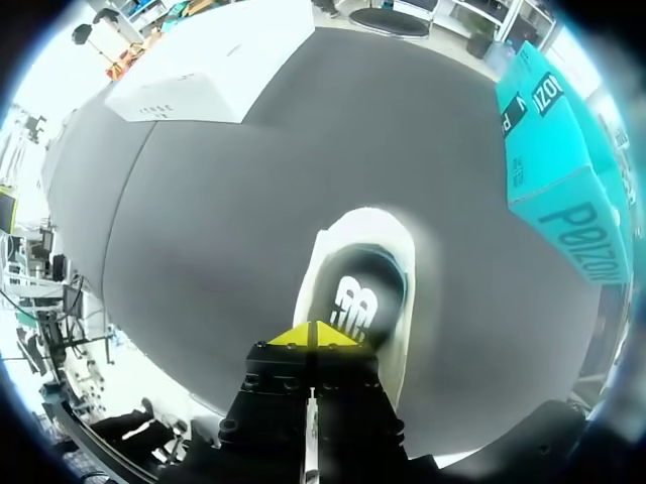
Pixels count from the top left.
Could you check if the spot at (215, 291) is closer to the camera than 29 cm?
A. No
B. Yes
B
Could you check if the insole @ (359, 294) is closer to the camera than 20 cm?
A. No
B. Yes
B
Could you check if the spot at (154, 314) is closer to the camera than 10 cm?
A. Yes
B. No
B
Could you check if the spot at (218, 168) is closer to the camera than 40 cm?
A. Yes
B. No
A
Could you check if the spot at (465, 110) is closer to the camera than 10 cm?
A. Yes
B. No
B
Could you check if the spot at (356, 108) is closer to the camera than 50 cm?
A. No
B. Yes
B
